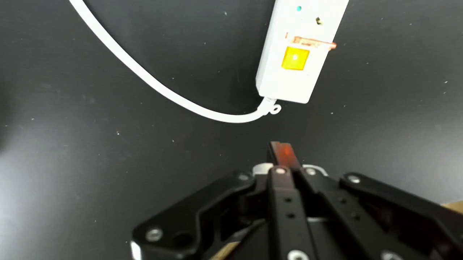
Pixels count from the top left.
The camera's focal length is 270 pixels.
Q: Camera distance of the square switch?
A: Depth: 22.9 cm.
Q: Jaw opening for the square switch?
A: About 2.0 cm, judging by the image.
